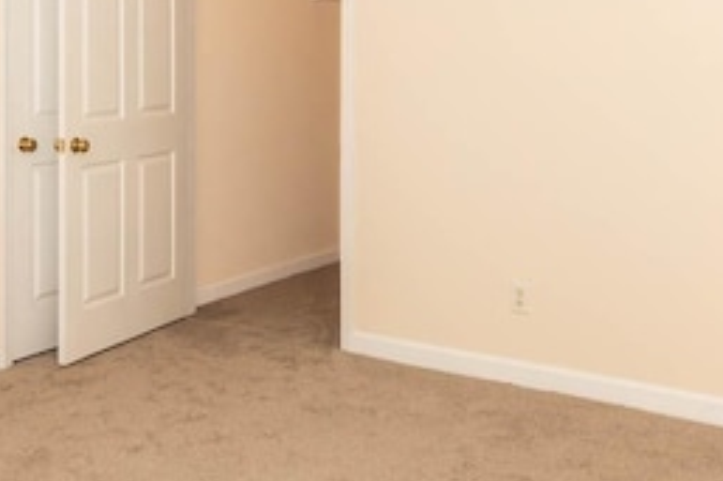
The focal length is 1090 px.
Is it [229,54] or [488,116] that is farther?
[229,54]

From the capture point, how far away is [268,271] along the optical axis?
625 centimetres

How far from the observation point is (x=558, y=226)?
439 centimetres

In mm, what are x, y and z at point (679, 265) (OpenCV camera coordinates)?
(1148, 81, 4174)

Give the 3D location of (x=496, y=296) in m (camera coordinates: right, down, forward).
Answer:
(0.53, 0.22, 4.55)

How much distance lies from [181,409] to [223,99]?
6.99 feet

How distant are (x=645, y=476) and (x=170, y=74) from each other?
276cm

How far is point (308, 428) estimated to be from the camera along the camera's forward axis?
394 centimetres

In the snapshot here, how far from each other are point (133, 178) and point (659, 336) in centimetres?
231

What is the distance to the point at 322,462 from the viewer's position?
3639 millimetres

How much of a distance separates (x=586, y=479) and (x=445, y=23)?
1.90 m

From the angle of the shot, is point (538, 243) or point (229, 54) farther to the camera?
point (229, 54)

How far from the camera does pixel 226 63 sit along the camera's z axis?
18.7 ft

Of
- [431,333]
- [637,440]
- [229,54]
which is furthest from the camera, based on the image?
[229,54]

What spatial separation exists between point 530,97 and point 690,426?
4.38 ft

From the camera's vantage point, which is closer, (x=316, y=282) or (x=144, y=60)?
(x=144, y=60)

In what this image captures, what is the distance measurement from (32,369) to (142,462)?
1.16 metres

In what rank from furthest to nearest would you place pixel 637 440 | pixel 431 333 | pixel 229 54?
pixel 229 54 → pixel 431 333 → pixel 637 440

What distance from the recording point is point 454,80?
4.51 m

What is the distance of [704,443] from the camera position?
13.0ft

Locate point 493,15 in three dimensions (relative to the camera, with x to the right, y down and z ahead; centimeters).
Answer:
(52, -90, 439)

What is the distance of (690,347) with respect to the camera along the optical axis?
4.19 metres

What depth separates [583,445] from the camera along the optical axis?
3.88m
